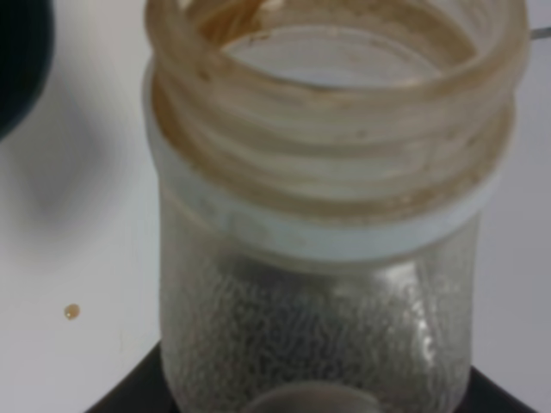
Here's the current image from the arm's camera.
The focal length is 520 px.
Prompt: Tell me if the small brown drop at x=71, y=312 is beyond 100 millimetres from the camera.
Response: Yes

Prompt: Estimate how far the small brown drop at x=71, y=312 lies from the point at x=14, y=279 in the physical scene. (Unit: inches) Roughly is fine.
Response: Around 1 inch

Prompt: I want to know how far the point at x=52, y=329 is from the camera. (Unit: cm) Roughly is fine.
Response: Around 19 centimetres

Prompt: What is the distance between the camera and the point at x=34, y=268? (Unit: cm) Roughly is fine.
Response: Around 19 centimetres

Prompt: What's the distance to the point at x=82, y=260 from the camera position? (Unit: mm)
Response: Around 203 millimetres

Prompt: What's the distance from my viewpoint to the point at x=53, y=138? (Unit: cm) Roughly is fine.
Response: Around 19 centimetres

